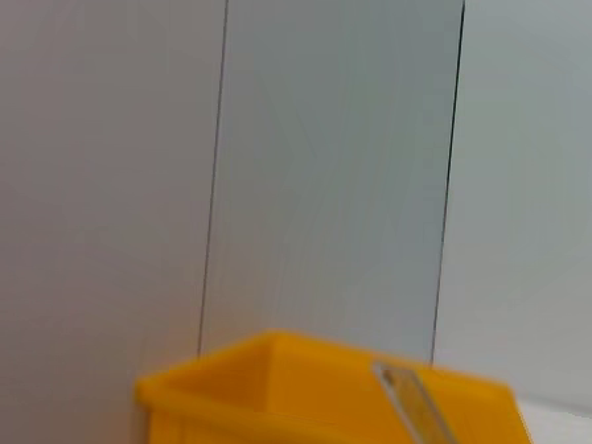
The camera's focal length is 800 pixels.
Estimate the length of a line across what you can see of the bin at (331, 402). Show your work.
Physical size: about 22.7 cm
Opposite edges: (135, 393), (512, 393)
Size in the image = 512 - 135 = 377 px
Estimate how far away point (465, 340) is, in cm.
87.4
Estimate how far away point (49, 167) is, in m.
0.40
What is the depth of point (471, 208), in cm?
86.8
